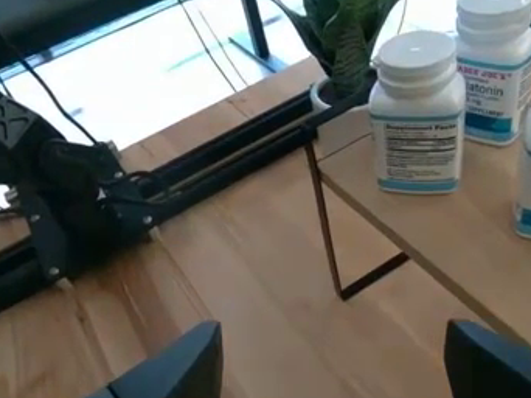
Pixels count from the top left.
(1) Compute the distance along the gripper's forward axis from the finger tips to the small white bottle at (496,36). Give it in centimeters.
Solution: Around 19.9 centimeters forward.
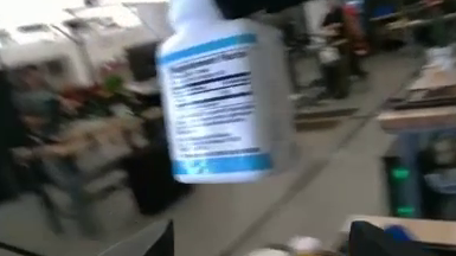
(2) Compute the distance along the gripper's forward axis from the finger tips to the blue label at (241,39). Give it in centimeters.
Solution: Around 6.3 centimeters forward.
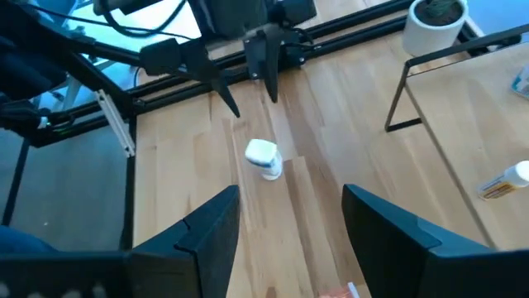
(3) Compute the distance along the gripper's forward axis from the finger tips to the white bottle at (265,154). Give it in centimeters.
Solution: Around 28.6 centimeters forward.
